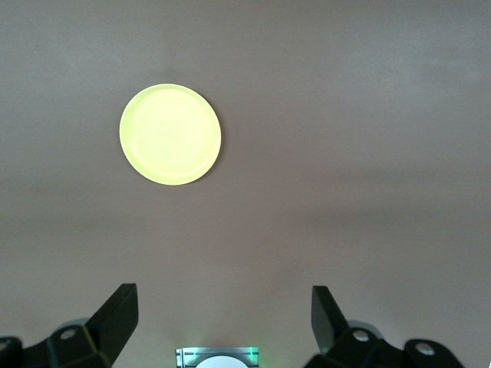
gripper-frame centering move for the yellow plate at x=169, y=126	left: 13.0 centimetres, then up: 12.3 centimetres
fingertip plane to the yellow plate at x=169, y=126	40.8 centimetres
